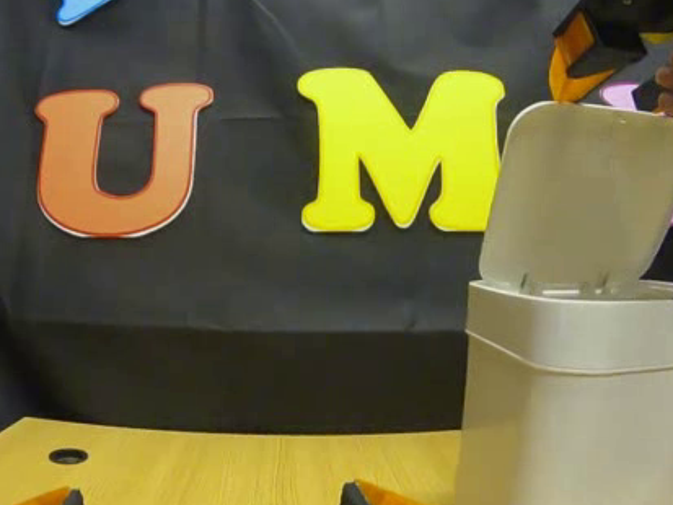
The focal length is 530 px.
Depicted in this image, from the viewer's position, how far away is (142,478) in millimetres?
503

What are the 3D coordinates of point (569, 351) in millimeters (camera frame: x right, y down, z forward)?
(129, 57, 258)

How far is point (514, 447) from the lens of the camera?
0.952ft

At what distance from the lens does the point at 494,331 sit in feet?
1.134

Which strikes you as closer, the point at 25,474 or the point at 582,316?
the point at 582,316

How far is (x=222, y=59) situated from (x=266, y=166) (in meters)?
0.224

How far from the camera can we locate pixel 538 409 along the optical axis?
0.890 feet

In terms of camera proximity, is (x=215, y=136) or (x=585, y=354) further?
(x=215, y=136)

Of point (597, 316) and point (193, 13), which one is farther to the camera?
point (193, 13)

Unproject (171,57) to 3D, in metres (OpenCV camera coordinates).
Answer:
(-0.250, -0.366, 0.764)

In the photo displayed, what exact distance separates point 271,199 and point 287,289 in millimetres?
152

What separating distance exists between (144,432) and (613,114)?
719 millimetres

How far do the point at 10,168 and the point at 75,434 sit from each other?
0.472 meters

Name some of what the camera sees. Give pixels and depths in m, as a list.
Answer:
- white plastic desktop garbage bin [593, 416]: 0.255 m

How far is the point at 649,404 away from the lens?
0.821 feet

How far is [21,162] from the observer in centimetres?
68.8

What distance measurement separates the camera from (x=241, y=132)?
76.7 cm

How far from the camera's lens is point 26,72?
70.8 centimetres
